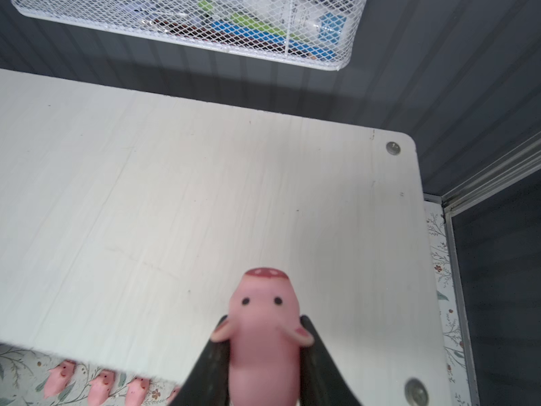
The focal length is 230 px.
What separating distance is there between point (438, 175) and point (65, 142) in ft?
2.188

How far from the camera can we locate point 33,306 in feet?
0.449

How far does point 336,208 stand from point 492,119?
421 mm

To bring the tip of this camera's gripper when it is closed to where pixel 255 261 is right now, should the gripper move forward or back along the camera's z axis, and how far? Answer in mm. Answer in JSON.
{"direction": "forward", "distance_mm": 57}

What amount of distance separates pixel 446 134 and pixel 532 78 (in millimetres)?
123

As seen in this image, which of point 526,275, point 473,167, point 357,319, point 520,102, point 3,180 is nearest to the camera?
point 357,319

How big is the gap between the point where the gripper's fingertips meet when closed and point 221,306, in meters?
0.054

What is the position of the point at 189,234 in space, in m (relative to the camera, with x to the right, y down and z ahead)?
(-0.057, 0.021, 0.159)

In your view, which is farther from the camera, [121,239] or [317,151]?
[317,151]

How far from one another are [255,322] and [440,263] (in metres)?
0.580

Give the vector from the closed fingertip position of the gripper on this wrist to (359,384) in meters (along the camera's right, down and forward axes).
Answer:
(0.052, 0.045, 0.033)

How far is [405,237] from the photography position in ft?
0.538

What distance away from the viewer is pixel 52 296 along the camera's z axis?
0.140 m

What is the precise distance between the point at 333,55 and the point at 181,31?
6.54 inches

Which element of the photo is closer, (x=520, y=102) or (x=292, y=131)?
(x=292, y=131)

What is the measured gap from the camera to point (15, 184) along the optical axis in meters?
0.169

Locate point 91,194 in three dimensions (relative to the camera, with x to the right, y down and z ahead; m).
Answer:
(-0.135, -0.006, 0.168)

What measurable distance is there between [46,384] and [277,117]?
1.817ft

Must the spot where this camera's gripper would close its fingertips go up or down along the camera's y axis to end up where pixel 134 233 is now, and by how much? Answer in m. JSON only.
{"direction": "up", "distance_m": 0.029}

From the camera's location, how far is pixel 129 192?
171 millimetres

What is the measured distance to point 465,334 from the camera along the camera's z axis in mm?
497

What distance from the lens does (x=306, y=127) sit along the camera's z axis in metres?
0.204

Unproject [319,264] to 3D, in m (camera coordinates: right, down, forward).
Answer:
(0.032, 0.038, 0.153)

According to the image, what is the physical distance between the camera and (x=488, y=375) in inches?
17.45

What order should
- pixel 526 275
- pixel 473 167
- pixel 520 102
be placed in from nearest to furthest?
pixel 520 102 → pixel 526 275 → pixel 473 167

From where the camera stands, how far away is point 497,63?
0.321 metres

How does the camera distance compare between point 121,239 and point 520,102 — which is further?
point 520,102
